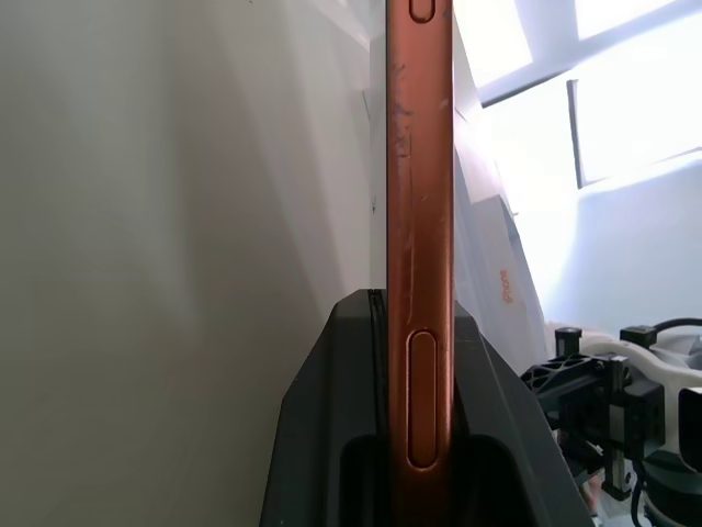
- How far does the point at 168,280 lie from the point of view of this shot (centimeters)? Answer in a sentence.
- The point at 168,280 is at a depth of 9.1 cm.
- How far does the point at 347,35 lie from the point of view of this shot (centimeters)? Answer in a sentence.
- The point at 347,35 is at a depth of 23.9 cm.
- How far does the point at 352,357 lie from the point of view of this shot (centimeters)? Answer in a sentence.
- The point at 352,357 is at a depth of 6.9 cm.
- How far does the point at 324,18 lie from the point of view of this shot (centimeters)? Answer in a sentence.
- The point at 324,18 is at a depth of 21.4 cm.
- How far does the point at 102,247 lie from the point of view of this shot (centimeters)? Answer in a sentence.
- The point at 102,247 is at a depth of 8.0 cm.
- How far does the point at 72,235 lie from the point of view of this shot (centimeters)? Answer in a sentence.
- The point at 72,235 is at a depth of 7.6 cm.
